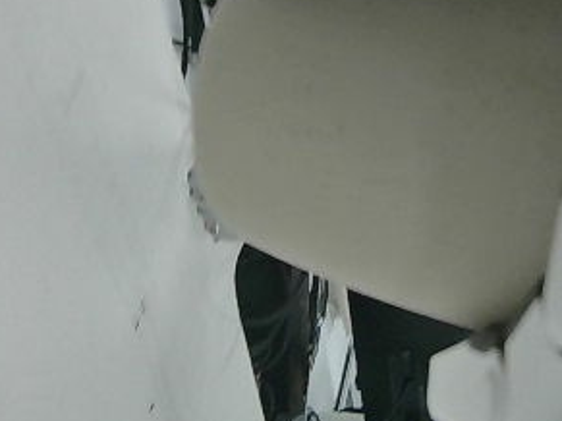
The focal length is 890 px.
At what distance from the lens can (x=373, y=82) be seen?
0.11 m

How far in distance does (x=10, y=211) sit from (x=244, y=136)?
0.985ft

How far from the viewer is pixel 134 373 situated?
0.55 meters

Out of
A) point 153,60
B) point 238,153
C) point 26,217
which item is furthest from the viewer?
point 153,60

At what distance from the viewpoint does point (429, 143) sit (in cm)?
10.8

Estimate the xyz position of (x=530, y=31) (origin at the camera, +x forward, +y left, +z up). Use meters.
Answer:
(0.100, -0.029, 0.021)

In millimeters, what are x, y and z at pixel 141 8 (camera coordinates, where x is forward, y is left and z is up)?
(495, 76, 111)

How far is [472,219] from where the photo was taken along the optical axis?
0.11m

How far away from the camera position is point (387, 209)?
4.46 inches

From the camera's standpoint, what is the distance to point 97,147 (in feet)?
1.54

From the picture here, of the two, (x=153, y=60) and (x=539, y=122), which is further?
(x=153, y=60)

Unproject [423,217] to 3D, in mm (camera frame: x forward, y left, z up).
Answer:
(111, -18, -1)

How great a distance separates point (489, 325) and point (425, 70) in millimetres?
33

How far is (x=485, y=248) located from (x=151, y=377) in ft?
1.60

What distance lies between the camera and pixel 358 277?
123 millimetres

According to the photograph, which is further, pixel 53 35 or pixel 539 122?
pixel 53 35

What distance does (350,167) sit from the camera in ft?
0.38

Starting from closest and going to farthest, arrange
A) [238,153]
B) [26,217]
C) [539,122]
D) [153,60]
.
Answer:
[539,122] → [238,153] → [26,217] → [153,60]

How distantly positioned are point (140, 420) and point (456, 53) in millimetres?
493

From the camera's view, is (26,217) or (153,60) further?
(153,60)

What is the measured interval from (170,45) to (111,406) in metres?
0.21

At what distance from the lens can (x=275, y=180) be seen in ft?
0.40

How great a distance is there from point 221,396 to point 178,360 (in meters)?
0.11
